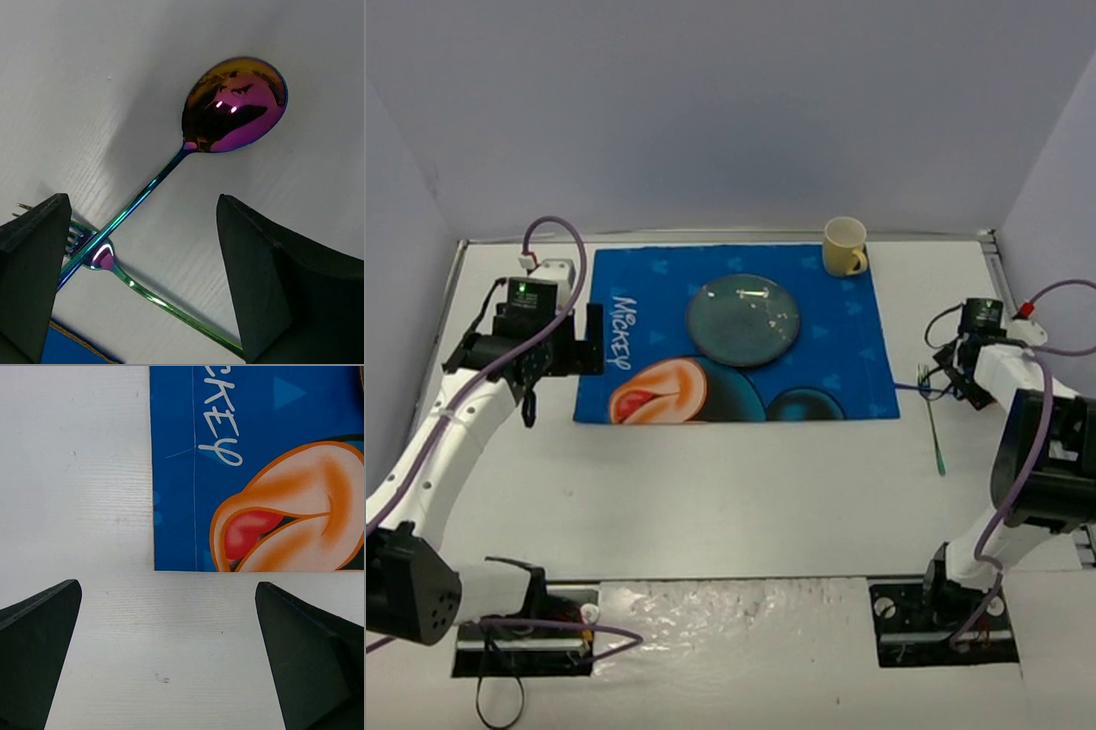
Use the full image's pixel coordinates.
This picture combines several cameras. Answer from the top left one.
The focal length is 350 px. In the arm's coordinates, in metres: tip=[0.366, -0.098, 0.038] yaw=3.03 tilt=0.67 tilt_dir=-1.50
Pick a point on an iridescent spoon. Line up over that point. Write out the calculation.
Iridescent spoon: pixel (234, 113)
Where the gripper would land: (152, 179)
Error right in the image: about 0.039 m
Error up in the image: about 0.037 m
Image right, in the arm's axes = (cos(yaw), sin(yaw)) = (cos(3.03), sin(3.03)) = (-0.994, 0.111)
Image up, in the arm's axes = (-sin(yaw), cos(yaw)) = (-0.111, -0.994)
Move = error right * image right + error up * image up = 0.039 * (-0.994, 0.111) + 0.037 * (-0.111, -0.994) = (-0.043, -0.032) m
New position = tip + move = (0.366, -0.098) + (-0.043, -0.032) = (0.323, -0.130) m
Length of the move = sqrt((-0.043)^2 + (-0.032)^2) = 0.054 m
Already lined up (within 0.02 m)? 0.054 >= 0.02, so no
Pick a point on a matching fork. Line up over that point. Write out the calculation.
Matching fork: pixel (131, 281)
Where the gripper would land: (152, 179)
Error right in the image: about -0.013 m
Error up in the image: about -0.060 m
Image right, in the arm's axes = (cos(yaw), sin(yaw)) = (cos(3.03), sin(3.03)) = (-0.994, 0.111)
Image up, in the arm's axes = (-sin(yaw), cos(yaw)) = (-0.111, -0.994)
Move = error right * image right + error up * image up = -0.013 * (-0.994, 0.111) + (-0.060) * (-0.111, -0.994) = (0.020, 0.058) m
New position = tip + move = (0.366, -0.098) + (0.020, 0.058) = (0.386, -0.040) m
Length of the move = sqrt(0.020^2 + 0.058^2) = 0.061 m
Already lined up (within 0.02 m)? 0.061 >= 0.02, so no
